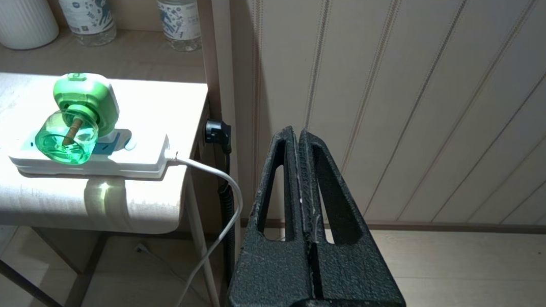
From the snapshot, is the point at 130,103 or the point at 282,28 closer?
the point at 130,103

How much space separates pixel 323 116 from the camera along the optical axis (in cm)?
84.6

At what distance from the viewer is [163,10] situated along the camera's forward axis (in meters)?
0.542

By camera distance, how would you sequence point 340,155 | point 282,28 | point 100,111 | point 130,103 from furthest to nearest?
point 340,155
point 282,28
point 130,103
point 100,111

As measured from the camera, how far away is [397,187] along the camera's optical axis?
1.077 meters

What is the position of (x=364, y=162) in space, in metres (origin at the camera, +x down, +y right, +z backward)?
(0.027, 0.270, -0.988)

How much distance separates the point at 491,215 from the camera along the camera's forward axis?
1.219m

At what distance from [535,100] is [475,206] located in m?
0.491

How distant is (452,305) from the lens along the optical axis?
3.609 ft

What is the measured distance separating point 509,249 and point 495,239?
5.5cm

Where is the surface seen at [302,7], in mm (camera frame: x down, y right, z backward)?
(-276, 53, -624)

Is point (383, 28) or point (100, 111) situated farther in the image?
point (383, 28)

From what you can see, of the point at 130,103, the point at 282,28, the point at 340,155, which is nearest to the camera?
the point at 130,103

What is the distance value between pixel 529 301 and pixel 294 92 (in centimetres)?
110.8

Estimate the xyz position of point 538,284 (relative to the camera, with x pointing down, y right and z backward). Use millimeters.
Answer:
(461, 933, -1175)

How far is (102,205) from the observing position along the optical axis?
14.99 inches

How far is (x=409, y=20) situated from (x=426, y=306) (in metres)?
0.913

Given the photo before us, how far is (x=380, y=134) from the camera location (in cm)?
89.9

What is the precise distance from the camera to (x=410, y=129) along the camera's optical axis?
88.5 centimetres

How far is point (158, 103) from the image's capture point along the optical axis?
48.4 cm

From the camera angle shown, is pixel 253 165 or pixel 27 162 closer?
pixel 27 162

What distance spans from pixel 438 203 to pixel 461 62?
598 mm

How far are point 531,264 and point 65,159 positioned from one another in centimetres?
150.5
